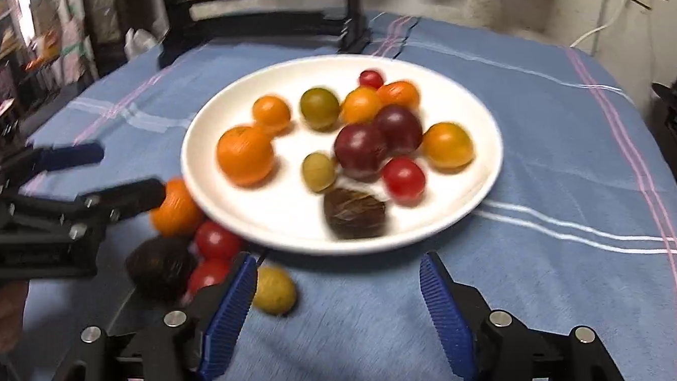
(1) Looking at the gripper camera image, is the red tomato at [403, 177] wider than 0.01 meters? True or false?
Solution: True
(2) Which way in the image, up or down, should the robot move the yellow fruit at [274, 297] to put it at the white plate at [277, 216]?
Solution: Up
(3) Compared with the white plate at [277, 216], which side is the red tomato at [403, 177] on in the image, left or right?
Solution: Right
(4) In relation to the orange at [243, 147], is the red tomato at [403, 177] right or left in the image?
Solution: Right
